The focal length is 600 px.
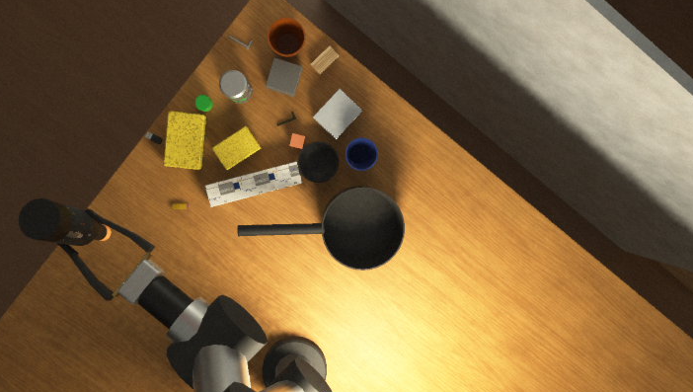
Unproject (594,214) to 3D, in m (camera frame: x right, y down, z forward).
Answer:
(0.870, 0.066, 2.124)

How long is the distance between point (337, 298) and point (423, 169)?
0.341 m

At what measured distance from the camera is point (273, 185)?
4.156 feet

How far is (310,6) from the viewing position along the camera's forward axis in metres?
2.153

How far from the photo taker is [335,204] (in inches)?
51.57

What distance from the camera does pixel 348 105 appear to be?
4.147 feet

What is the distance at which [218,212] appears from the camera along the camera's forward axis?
129.8 cm

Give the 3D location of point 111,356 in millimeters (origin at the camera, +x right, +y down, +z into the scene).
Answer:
(-512, 349, 1304)

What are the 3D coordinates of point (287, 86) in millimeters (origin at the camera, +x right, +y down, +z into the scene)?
(-119, -222, 1230)

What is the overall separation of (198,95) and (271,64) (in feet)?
0.581

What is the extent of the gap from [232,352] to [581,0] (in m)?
0.773

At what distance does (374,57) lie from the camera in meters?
2.182

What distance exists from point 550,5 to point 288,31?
516mm

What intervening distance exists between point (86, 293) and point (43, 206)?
0.479m

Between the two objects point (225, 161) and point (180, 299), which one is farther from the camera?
point (225, 161)

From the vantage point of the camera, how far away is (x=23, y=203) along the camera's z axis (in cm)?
213.4

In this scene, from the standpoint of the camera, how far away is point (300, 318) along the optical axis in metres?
1.327

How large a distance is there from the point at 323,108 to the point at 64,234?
57.2 centimetres

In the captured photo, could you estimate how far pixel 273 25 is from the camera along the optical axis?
47.05 inches
